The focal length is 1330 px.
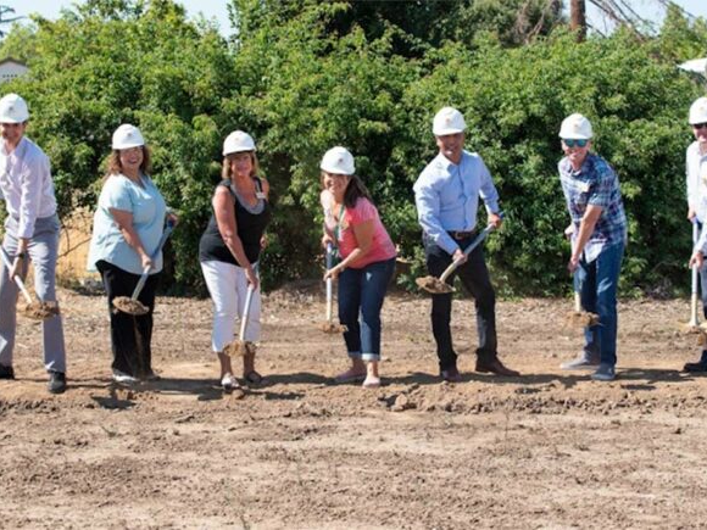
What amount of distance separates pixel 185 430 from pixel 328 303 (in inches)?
68.1

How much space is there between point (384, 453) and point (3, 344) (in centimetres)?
364

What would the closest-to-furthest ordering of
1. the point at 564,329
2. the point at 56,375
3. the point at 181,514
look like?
the point at 181,514
the point at 56,375
the point at 564,329

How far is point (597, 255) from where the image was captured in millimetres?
10496

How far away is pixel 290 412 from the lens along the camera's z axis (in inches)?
380

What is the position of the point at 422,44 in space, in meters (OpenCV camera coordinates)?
(0.96, -3.08, 18.57)

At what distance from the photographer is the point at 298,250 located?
16692mm

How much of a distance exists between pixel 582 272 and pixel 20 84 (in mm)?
9490

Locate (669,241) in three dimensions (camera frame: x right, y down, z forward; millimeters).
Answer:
(3791, -278, 15921)

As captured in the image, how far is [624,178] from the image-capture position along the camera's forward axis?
51.7 feet

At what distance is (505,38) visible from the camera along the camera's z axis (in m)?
30.8

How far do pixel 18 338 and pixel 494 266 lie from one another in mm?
5620

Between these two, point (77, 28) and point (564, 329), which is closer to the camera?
point (564, 329)

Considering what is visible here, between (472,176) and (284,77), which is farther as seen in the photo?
(284,77)

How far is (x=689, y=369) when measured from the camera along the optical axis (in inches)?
433

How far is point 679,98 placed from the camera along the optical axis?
16.7 meters

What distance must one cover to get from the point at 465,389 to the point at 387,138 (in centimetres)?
643

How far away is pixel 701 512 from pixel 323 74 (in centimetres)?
995

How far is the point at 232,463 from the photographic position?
27.1 ft

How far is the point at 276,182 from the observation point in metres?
16.3

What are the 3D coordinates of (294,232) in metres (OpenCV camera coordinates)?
(-0.73, -0.41, 16.44)

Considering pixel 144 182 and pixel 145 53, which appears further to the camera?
pixel 145 53

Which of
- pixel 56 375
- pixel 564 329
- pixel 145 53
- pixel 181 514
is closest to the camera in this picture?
pixel 181 514
